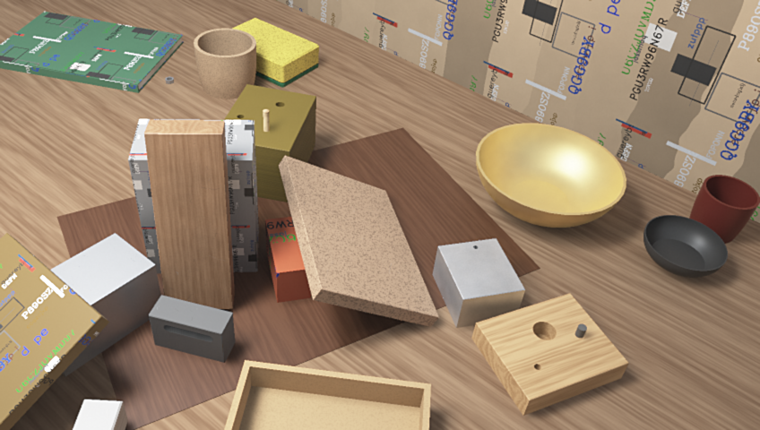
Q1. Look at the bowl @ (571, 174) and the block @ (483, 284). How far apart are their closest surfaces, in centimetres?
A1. 4.9

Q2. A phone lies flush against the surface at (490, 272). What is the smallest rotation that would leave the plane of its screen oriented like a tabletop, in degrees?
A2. 0

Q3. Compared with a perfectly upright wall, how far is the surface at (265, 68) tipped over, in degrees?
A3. 1

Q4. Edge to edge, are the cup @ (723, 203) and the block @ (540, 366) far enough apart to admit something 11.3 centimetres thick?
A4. Yes.

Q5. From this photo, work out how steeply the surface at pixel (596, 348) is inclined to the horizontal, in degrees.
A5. 0

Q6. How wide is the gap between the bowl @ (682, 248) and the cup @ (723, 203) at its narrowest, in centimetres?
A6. 0.9

